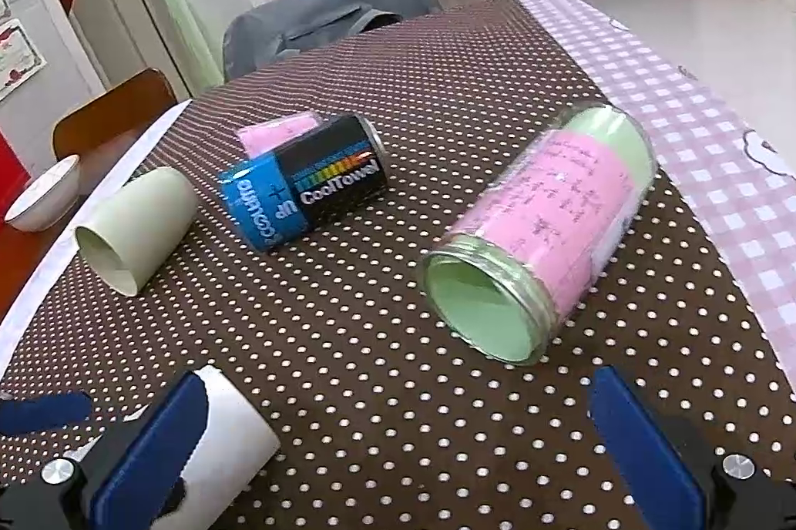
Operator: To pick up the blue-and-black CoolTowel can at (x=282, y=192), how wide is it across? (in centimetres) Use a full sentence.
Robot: The true width of the blue-and-black CoolTowel can at (x=282, y=192) is 6 cm.
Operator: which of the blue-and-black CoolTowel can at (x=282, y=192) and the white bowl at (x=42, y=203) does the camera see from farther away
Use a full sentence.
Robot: Measured from the camera, the farther of the blue-and-black CoolTowel can at (x=282, y=192) and the white bowl at (x=42, y=203) is the white bowl.
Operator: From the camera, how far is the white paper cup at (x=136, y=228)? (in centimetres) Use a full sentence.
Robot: The distance from the camera to the white paper cup at (x=136, y=228) is 34 cm.
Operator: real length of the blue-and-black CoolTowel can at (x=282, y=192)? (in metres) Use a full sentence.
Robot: Taking its longest dimension, the blue-and-black CoolTowel can at (x=282, y=192) measures about 0.11 m.
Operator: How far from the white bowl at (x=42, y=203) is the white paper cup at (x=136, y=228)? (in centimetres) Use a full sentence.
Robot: Measured point to point, the white paper cup at (x=136, y=228) and the white bowl at (x=42, y=203) are 41 cm apart.
